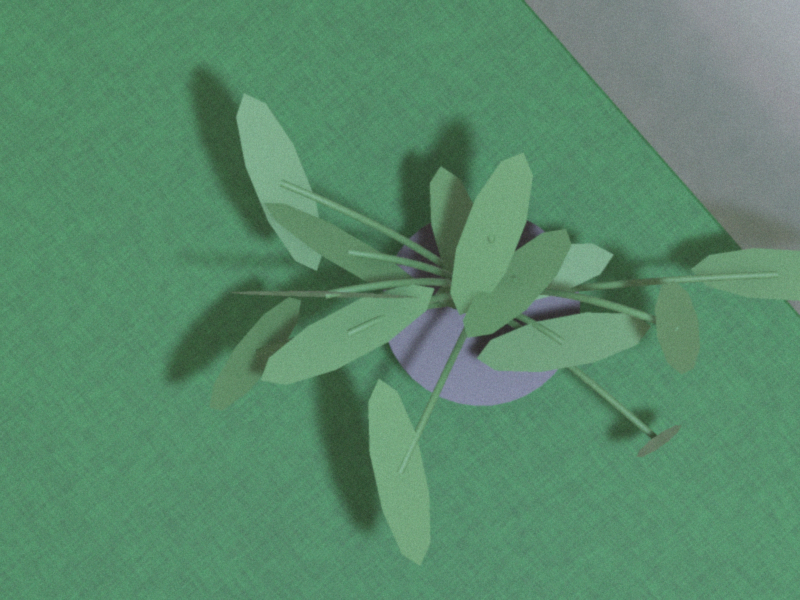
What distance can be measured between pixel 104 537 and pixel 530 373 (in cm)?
30.0

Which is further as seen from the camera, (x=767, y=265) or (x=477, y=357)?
(x=477, y=357)

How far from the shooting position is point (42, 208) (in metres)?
2.03

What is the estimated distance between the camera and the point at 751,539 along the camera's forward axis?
6.601ft

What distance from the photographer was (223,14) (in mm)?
2041

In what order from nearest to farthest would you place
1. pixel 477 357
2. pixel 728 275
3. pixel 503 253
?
pixel 503 253
pixel 728 275
pixel 477 357

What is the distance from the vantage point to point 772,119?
2128mm

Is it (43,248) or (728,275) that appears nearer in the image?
(728,275)

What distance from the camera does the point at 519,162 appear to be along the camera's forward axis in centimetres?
161.5

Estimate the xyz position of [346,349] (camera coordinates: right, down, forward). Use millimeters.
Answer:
(-28, 25, 1651)

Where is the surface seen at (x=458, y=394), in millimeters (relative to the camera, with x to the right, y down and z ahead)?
(35, 56, 1913)

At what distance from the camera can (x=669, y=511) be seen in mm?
2013

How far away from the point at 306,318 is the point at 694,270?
1.014ft

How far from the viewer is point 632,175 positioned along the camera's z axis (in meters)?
2.03

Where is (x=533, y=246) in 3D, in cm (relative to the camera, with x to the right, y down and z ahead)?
(7.0, -2.8, 168.4)

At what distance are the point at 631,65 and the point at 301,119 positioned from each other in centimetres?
45.7

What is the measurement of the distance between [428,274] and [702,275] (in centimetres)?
19.6

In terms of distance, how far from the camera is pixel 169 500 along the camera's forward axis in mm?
2013

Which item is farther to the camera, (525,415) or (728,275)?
(525,415)

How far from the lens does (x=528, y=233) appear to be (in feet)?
6.30

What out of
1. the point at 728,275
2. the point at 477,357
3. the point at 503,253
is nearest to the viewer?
the point at 503,253

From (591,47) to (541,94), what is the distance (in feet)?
1.58

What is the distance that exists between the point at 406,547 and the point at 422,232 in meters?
0.32
